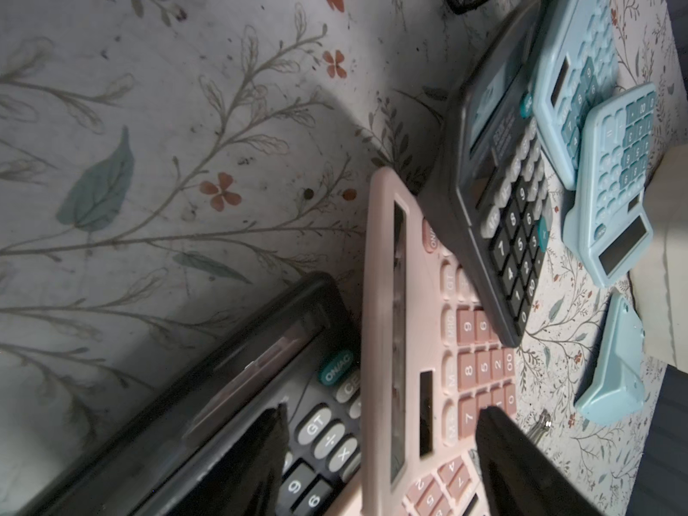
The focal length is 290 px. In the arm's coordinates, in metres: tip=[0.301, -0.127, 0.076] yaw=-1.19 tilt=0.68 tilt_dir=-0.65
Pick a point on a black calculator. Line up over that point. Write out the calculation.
Black calculator: at (317, 446)
Going straight down, the gripper lands at: (377, 420)
Offset right in the image ≈ -0.003 m
Offset up in the image ≈ -0.035 m
Image right, in the arm's axes = (cos(yaw), sin(yaw)) = (cos(-1.19), sin(-1.19)) = (0.372, -0.928)
Image up, in the arm's axes = (-sin(yaw), cos(yaw)) = (0.928, 0.372)
Move = offset right × image right + offset up × image up = -0.003 × (0.372, -0.928) + (-0.035) × (0.928, 0.372) = (-0.034, -0.010) m
New position = tip + move = (0.301, -0.127) + (-0.034, -0.010) = (0.267, -0.137) m
Distance to move = √((-0.034)² + (-0.010)²) = 0.035 m
Lined up before the move (within 0.02 m)? 0.035 ≥ 0.02, so no
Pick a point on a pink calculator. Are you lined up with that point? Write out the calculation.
Pink calculator: at (412, 348)
Going straight down, the gripper lands at: (377, 420)
Offset right in the image ≈ 0.026 m
Offset up in the image ≈ 0.012 m
Image right, in the arm's axes = (cos(yaw), sin(yaw)) = (cos(-1.19), sin(-1.19)) = (0.372, -0.928)
Image up, in the arm's axes = (-sin(yaw), cos(yaw)) = (0.928, 0.372)
Move = offset right × image right + offset up × image up = 0.026 × (0.372, -0.928) + 0.012 × (0.928, 0.372) = (0.021, -0.020) m
New position = tip + move = (0.301, -0.127) + (0.021, -0.020) = (0.322, -0.147) m
Distance to move = √(0.021² + (-0.020)²) = 0.029 m
Lined up (within 0.02 m)? 0.029 ≥ 0.02, so no
